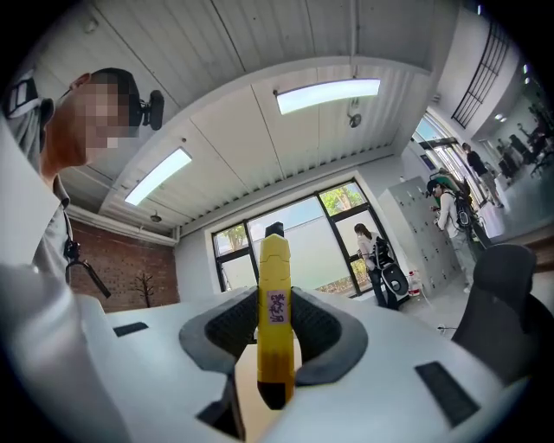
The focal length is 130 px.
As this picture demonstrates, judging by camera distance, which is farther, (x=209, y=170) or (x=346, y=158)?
(x=346, y=158)

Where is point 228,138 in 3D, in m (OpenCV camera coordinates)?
(-0.588, -1.131, 1.454)

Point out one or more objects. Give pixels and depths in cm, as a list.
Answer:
- utility knife (275,319): 9.7 cm

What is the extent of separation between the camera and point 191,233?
2.949 m

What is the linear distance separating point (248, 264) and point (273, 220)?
1095 millimetres

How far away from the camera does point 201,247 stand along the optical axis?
277.5cm

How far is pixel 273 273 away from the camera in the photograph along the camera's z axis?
11.2 cm

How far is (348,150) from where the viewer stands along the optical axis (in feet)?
7.153

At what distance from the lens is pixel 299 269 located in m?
2.468

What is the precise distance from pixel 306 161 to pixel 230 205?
1.771 metres

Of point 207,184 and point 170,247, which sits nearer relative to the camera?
point 207,184

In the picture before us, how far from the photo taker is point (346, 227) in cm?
242.5

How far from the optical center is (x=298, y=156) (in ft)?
6.826

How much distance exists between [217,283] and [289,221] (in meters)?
2.080

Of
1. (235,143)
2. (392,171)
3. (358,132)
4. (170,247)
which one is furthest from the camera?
(170,247)

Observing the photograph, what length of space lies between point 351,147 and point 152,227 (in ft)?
15.576

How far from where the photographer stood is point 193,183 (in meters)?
1.929

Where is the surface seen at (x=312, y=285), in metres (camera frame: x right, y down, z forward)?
(0.738, 1.103, 2.334)
